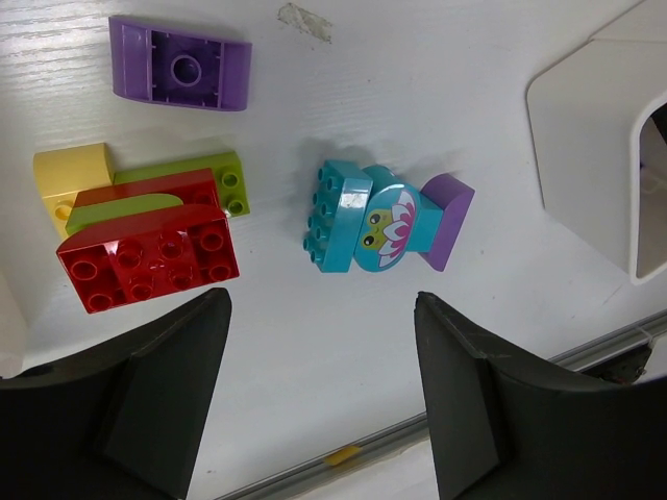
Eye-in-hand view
If the single-stud purple brick at (163, 67) were perfectly sharp in this shot, would any blur on the purple lego at (443, 190) come from it being in front of the focus or behind the focus?
[a] behind the focus
[b] in front of the focus

[a]

Adding atmospheric haze in post, where far objects fade toward gray, which of the purple lego at (443, 190) or the single-stud purple brick at (163, 67) would keep more of its original color?
[a] the purple lego
[b] the single-stud purple brick

[b]

If someone behind the camera can't find the single-stud purple brick at (163, 67), should I say check to the left or right of the purple lego at (443, 190)?
[a] right
[b] left

[b]

If this photo were rotated 90 degrees counterclockwise, would the purple lego at (443, 190) end up above or below the single-stud purple brick at (163, 67)?
[a] below
[b] above

[b]

Tapping the yellow brick at (66, 172) on its right edge sends it which way, toward the centre or away from the centre of the image?
[a] away from the centre
[b] toward the centre

[a]

